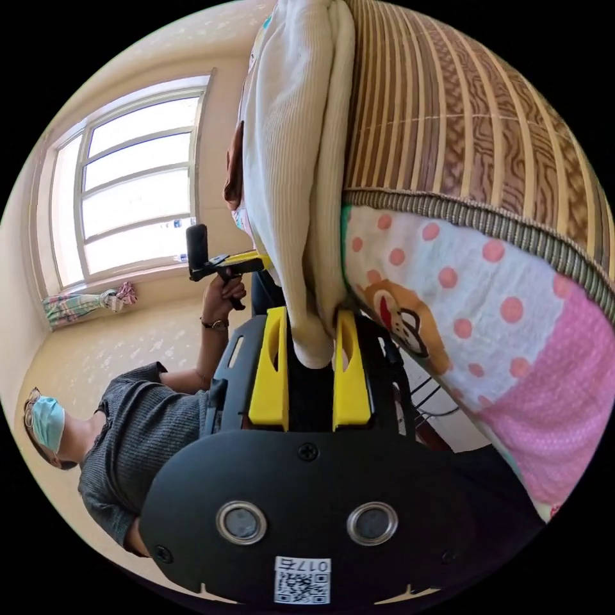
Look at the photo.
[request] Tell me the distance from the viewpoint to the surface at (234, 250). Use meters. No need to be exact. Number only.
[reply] 1.46
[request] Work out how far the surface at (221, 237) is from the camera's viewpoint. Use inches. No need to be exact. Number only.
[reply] 53
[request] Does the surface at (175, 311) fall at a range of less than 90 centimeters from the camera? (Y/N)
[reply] N
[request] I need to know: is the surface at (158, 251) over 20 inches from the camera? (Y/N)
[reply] Y
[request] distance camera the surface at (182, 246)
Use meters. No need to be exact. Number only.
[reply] 1.38
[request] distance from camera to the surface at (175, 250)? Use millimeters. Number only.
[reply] 1368
